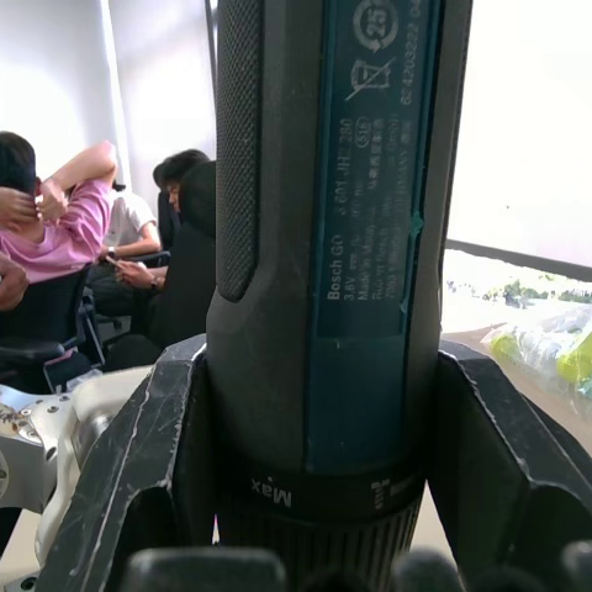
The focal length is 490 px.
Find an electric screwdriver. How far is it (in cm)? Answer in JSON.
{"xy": [338, 93], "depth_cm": 5.7}
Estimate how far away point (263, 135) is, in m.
0.06
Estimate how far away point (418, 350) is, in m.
0.07
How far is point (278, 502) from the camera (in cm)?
7.3
